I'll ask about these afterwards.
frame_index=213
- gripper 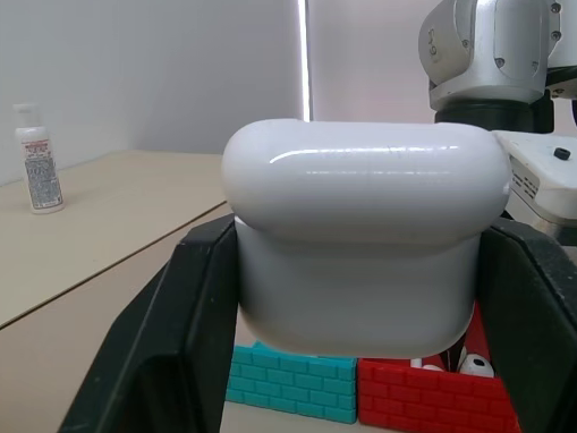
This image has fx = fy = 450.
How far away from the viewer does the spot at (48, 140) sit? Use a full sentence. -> Looking through the camera, the spot at (48, 140) is about 55.4 cm away.
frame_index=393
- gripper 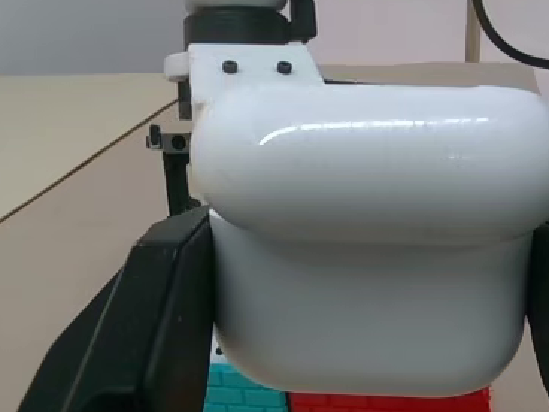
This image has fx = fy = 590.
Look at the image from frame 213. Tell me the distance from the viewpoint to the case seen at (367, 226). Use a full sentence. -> The case seen at (367, 226) has a depth from the camera of 7.7 cm.
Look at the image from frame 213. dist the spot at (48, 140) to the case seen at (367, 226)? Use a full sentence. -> Going straight from the spot at (48, 140) to the case seen at (367, 226) covers 57.5 cm.
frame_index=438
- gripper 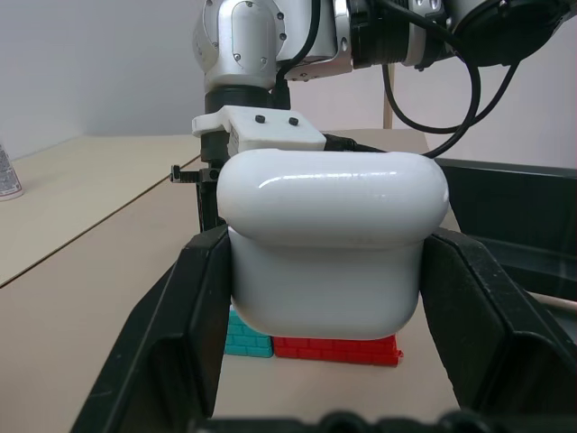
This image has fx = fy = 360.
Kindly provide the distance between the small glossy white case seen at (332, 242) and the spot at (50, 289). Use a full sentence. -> A straight line from the small glossy white case seen at (332, 242) to the spot at (50, 289) would be 29.9 cm long.
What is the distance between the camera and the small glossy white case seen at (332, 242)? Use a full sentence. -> Measured from the camera, the small glossy white case seen at (332, 242) is 8.1 cm away.
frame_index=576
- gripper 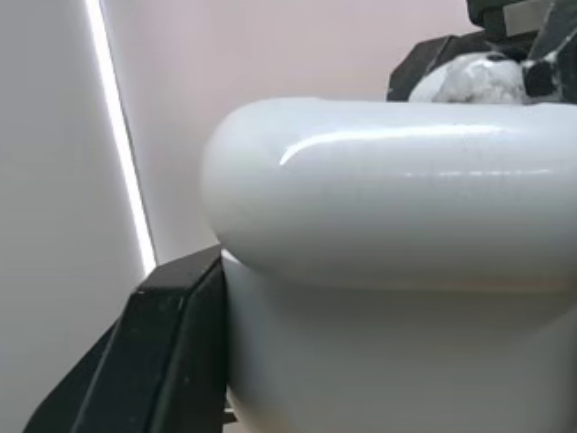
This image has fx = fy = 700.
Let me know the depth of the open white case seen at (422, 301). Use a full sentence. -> In camera coordinates, the open white case seen at (422, 301) has a depth of 8.5 cm.
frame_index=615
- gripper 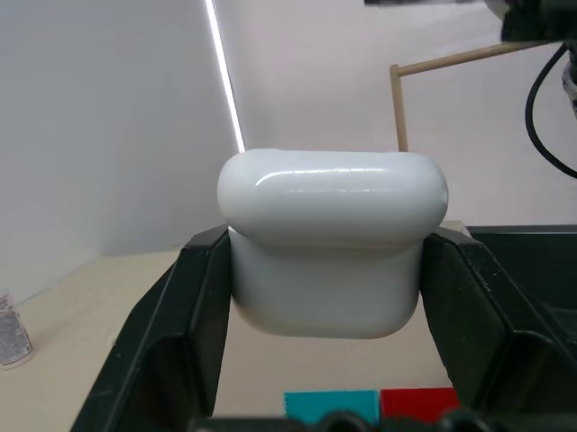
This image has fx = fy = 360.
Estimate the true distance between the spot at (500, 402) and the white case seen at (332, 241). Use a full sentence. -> A string stretched from the spot at (500, 402) to the white case seen at (332, 241) would measure 4.3 cm.
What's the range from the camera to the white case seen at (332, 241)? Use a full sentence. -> The distance between the camera and the white case seen at (332, 241) comes out to 7.8 cm.
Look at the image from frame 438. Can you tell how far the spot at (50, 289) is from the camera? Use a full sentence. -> As far as I can tell, the spot at (50, 289) is 29.0 cm from the camera.
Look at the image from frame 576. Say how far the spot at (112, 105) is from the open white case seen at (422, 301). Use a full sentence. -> The open white case seen at (422, 301) lies at a distance from the spot at (112, 105) of about 128.1 cm.
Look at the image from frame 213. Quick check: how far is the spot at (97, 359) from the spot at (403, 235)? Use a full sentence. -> The straight-line distance between the spot at (97, 359) and the spot at (403, 235) is 5.2 cm.
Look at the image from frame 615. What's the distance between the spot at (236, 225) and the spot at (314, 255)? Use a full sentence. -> A string stretched from the spot at (236, 225) to the spot at (314, 255) would measure 2.0 cm.
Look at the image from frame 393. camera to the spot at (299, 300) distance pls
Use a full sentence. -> In camera coordinates, the spot at (299, 300) has a depth of 8.9 cm.
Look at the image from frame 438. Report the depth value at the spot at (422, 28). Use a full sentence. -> The range from the camera to the spot at (422, 28) is 24.3 cm.
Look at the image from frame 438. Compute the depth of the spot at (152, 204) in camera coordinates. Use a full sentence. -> The spot at (152, 204) is at a depth of 44.0 cm.
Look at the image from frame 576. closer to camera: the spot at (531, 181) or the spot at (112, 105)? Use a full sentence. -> Comparing how far the spot at (531, 181) and the spot at (112, 105) are from the camera, the nearer is the spot at (531, 181).
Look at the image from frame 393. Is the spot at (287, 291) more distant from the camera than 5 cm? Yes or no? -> Yes.
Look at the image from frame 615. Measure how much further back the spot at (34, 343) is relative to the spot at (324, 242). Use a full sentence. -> The spot at (34, 343) is farther from the camera than the spot at (324, 242) by 41.9 cm.
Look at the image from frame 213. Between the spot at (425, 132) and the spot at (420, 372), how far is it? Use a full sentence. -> A string stretched from the spot at (420, 372) to the spot at (425, 132) would measure 15.1 cm.
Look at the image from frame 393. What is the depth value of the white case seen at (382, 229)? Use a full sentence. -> As far as I can tell, the white case seen at (382, 229) is 7.8 cm from the camera.
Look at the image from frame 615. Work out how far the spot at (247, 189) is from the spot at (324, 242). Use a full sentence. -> The distance of the spot at (247, 189) from the spot at (324, 242) is about 2.0 cm.
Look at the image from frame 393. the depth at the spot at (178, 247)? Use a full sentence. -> The spot at (178, 247) has a depth from the camera of 8.2 cm.
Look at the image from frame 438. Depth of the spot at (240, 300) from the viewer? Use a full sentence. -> The spot at (240, 300) appears at a camera distance of 9.3 cm.
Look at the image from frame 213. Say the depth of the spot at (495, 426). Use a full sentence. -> The camera is separated from the spot at (495, 426) by 19.3 cm.
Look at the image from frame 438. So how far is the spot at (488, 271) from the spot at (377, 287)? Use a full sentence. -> A straight line from the spot at (488, 271) to the spot at (377, 287) would be 2.6 cm long.
